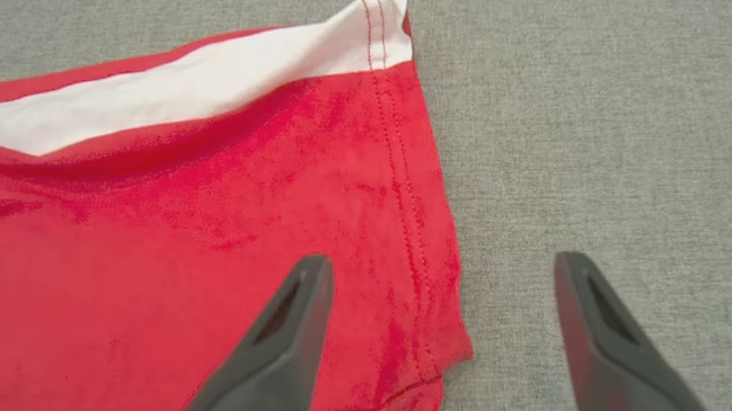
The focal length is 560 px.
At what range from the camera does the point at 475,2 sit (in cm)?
25.0

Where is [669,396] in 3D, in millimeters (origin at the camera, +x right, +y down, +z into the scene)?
(40, 25, 69)

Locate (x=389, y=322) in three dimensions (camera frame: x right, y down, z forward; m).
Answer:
(0.008, 0.038, 0.178)

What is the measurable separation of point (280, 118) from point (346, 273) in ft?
0.222

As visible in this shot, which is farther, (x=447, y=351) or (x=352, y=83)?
(x=352, y=83)

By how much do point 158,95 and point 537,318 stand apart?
157 mm

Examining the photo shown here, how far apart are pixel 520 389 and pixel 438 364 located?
0.030m

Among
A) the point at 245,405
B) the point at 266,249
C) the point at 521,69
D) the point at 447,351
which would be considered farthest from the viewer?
the point at 521,69

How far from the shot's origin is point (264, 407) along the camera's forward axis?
78 mm

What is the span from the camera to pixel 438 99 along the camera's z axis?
0.747 ft

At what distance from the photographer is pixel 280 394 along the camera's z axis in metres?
0.082

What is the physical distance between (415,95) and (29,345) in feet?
0.513

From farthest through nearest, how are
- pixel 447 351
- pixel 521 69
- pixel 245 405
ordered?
pixel 521 69 → pixel 447 351 → pixel 245 405

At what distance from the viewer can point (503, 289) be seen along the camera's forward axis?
0.190 m

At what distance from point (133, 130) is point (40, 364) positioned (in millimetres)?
83

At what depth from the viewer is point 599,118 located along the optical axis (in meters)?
0.215

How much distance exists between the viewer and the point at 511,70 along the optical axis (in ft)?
0.754

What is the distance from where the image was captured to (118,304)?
7.55 inches

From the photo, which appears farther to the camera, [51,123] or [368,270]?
[51,123]

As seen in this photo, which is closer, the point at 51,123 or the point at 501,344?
the point at 501,344

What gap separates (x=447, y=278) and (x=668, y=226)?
86 mm

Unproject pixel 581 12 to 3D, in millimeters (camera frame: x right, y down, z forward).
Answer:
(96, -86, 241)

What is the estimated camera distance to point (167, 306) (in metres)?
0.191
